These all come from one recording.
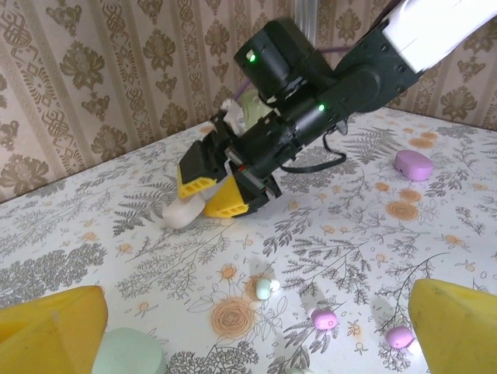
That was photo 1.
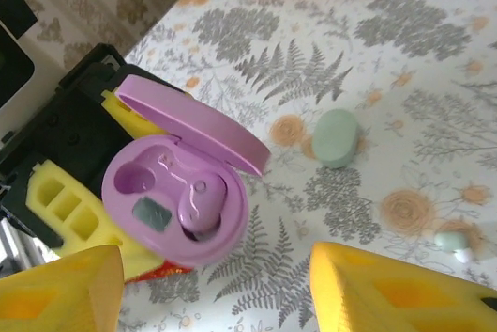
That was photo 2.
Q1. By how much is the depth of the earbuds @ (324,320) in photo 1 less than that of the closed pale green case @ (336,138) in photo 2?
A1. 9.6 centimetres.

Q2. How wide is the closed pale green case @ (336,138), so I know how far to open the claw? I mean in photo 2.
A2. About 4.2 centimetres.

